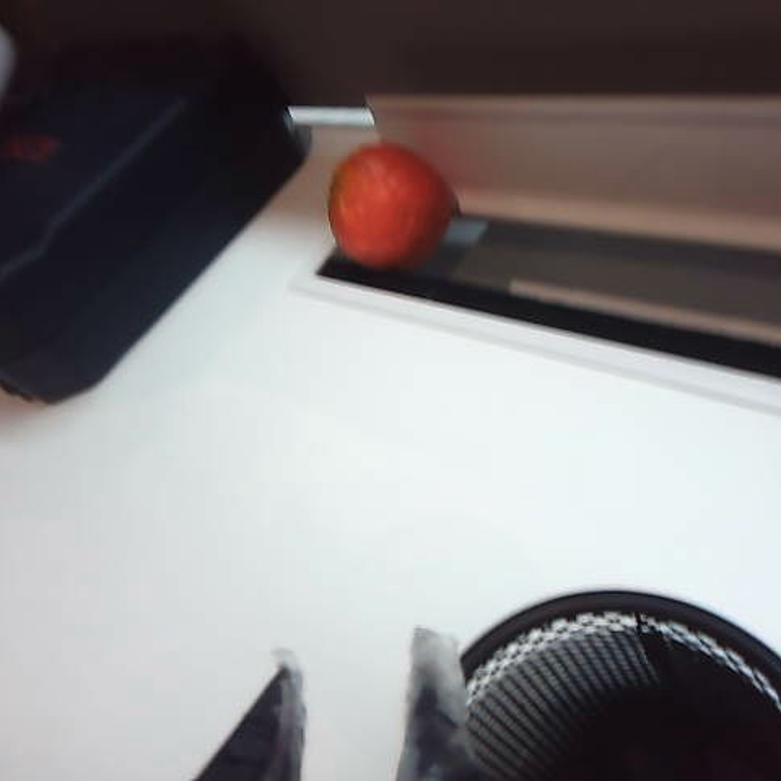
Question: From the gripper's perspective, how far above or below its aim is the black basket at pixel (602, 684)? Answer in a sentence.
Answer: Seen from the wrist camera, the black basket sits off the gripper axis vertically, at 0.081 m down.

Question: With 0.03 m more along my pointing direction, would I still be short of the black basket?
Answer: Yes

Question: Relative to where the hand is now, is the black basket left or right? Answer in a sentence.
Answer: Relative to my fingers, the black basket is on my right.

